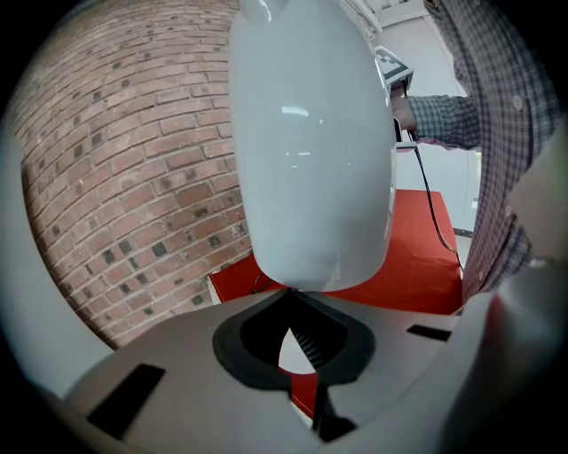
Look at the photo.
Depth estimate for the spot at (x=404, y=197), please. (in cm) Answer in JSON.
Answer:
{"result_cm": 62.6}
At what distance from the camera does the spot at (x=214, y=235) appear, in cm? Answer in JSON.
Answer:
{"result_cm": 42.7}
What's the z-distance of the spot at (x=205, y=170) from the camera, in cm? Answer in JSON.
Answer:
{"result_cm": 37.3}
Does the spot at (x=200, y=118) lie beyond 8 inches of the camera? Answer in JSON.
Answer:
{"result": true}
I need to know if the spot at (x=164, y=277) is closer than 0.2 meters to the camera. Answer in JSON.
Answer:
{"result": false}
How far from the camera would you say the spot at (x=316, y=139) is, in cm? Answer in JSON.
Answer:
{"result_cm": 5.7}
